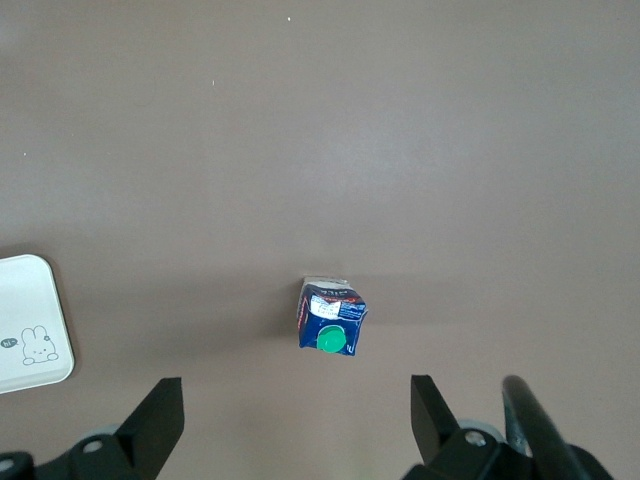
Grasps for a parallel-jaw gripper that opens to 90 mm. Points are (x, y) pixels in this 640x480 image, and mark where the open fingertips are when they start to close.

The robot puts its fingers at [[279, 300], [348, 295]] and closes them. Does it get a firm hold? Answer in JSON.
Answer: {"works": false, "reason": "finger_hits_object"}

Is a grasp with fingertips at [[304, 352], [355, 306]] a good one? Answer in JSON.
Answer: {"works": false, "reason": "finger_hits_object"}

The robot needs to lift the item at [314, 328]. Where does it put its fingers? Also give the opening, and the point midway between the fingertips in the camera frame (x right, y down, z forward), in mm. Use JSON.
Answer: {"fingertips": [[297, 316], [366, 328]], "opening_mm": 86, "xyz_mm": [12, 98, 473]}

